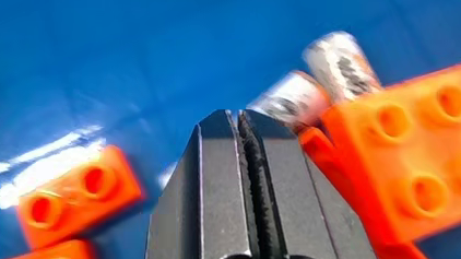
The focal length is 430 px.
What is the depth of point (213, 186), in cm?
7.0
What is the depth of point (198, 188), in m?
0.070
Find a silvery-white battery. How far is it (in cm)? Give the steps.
Position in the image: (337, 61)
Edges: (319, 81), (364, 55)
Apparent size = sqrt((364 - 319)**2 + (81 - 55)**2) = 52 px
Actual size ~ 1.4 cm
Depth = focal length * actual size / apparent size = 430 * 1.4 / 52 = 11.6 cm
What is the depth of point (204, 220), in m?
0.064
